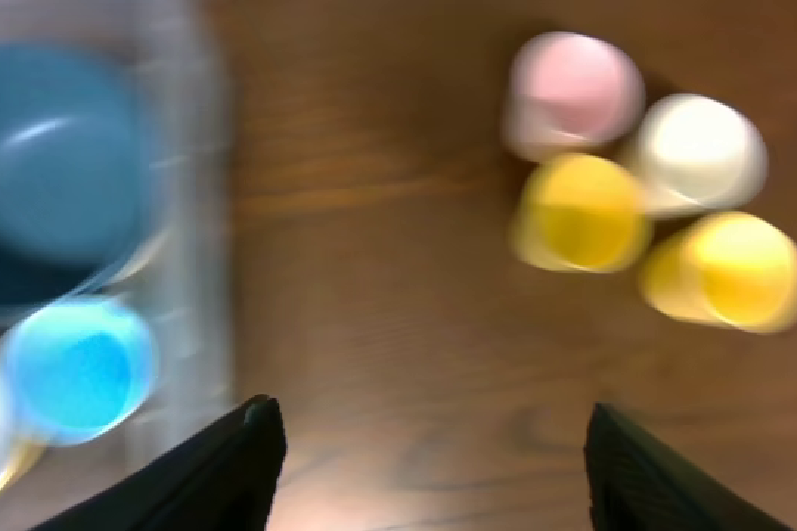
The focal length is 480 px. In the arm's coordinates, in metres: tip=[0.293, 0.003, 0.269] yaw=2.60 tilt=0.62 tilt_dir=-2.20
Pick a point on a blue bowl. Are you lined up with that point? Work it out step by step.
Blue bowl: pixel (49, 162)
Spot straight below the gripper: (407, 377)
Error right in the picture ~ -0.265 m
Error up in the picture ~ 0.153 m
Picture right, in the arm's axes = (cos(yaw), sin(yaw)) = (cos(2.60), sin(2.60)) = (-0.857, 0.516)
Picture up, in the arm's axes = (-sin(yaw), cos(yaw)) = (-0.516, -0.857)
Move = error right * picture right + error up * picture up = -0.265 * (-0.857, 0.516) + 0.153 * (-0.516, -0.857) = (0.148, -0.268) m
Goal = tip + move = (0.293, 0.003) + (0.148, -0.268) = (0.441, -0.265) m
Length of the move = sqrt(0.148**2 + (-0.268)**2) = 0.306 m
Lined up (within 0.02 m)? 0.306 >= 0.02, so no
